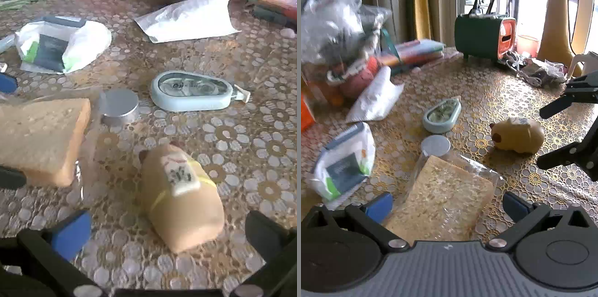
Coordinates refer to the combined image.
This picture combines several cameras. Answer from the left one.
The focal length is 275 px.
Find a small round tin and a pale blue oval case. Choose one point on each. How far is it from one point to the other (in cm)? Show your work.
Small round tin: at (118, 108), depth ≈ 24.7 cm
Pale blue oval case: at (192, 90), depth ≈ 26.2 cm
Difference in the image plane ≈ 7.1 cm
Depth difference = 26.2 − 24.7 = 1.5 cm
Distance = √(difference in the image plane² + depth difference²) = √(7.1² + 1.5²) = 7.3 cm
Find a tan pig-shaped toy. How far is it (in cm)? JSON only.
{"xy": [181, 193], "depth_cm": 15.9}
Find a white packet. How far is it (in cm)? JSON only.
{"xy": [62, 44], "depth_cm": 29.0}
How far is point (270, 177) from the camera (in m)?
0.221
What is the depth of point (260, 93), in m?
0.284
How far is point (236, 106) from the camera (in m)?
0.270
